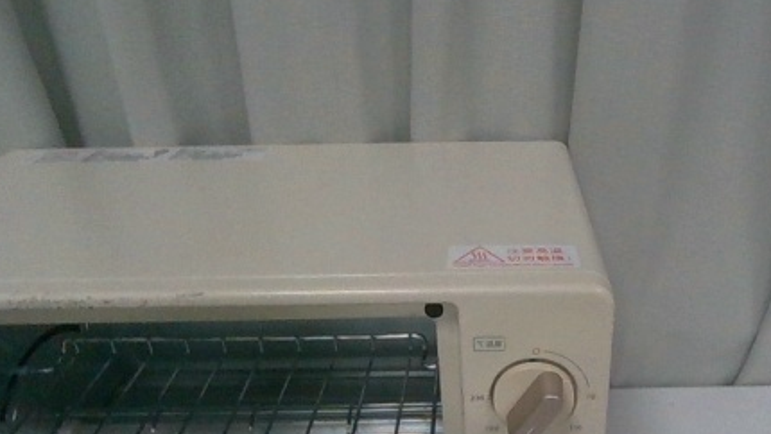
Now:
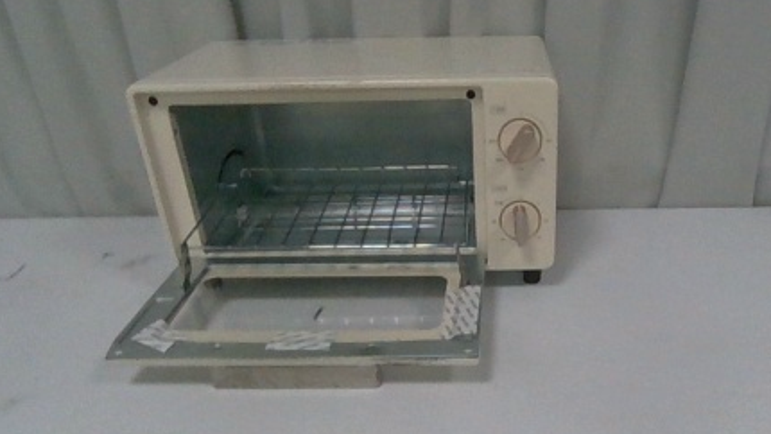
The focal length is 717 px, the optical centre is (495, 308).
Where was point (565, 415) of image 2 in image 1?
out of view
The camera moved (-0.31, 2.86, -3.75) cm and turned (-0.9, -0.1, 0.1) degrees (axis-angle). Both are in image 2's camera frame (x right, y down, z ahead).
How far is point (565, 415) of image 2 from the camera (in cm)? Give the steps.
Match in image 1: out of view, so can't triangulate
Depth by eye ≈ 52.1 cm
